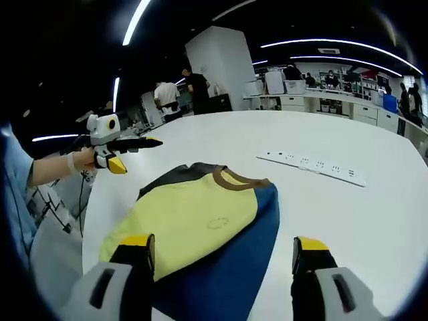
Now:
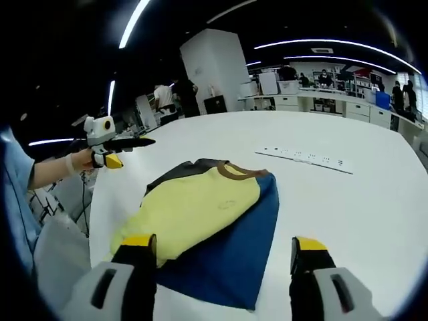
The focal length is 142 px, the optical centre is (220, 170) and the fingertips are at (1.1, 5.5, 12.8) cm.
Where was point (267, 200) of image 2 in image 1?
[266, 218]
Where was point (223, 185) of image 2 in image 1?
[218, 195]
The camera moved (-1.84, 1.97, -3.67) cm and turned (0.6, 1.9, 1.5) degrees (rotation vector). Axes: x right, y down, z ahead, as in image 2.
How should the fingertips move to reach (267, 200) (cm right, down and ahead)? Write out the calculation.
Match in image 1: (266, 218)
Lens distortion: too large to triangulate
Depth ≈ 23.1 cm
Right of the camera ≈ 7.9 cm
Down from the camera ≈ 5.1 cm
Offset = (right, down, depth) − fingertips = (7.9, 5.1, 23.1) − (1.1, 5.5, 12.8) = (6.8, -0.4, 10.3) cm
Between the fingers? no
